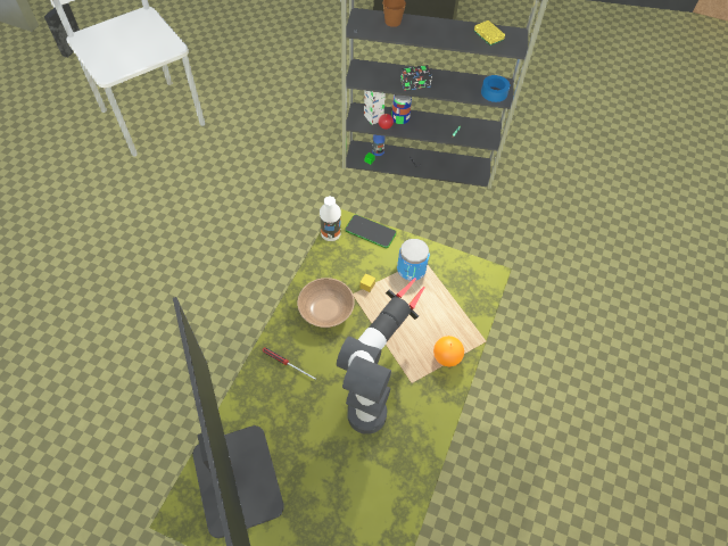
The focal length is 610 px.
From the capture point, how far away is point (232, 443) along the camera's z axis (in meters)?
1.435

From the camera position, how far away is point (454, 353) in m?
1.510

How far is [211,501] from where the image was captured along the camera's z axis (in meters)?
1.364

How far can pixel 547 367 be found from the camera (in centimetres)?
250.3

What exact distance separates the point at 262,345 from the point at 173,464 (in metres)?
0.959

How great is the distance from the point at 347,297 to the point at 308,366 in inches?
8.45

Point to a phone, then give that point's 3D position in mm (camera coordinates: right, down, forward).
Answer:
(371, 231), at (22, -121, 1779)

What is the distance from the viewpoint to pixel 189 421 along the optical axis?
234.7 centimetres

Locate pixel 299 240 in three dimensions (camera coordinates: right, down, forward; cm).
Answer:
(-29.6, -14.9, 281.7)

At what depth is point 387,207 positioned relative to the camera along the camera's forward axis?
2.933m

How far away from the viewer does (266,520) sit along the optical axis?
4.416 feet

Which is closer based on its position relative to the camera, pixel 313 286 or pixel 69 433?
pixel 313 286

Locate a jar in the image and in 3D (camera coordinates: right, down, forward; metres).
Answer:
(413, 259), at (0.131, -0.035, 1.620)

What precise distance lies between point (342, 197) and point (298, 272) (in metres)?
1.308

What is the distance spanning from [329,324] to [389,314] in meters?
0.247

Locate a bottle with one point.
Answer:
(330, 220)

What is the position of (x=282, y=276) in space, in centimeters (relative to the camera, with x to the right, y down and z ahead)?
(-36.0, 1.8, 270.8)

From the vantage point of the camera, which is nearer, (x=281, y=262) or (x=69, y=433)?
(x=69, y=433)

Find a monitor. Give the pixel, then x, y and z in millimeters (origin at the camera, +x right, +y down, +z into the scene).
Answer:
(242, 453), at (-282, 420, 1423)

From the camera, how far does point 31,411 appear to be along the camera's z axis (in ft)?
7.722

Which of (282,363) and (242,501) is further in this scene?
(282,363)
